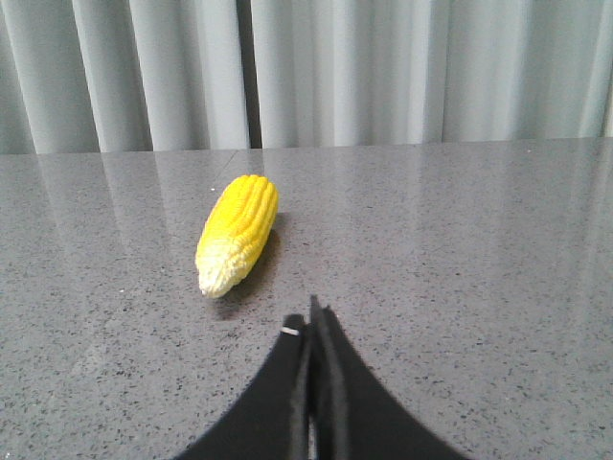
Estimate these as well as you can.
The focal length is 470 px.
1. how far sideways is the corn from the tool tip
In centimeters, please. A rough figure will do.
5 to the left
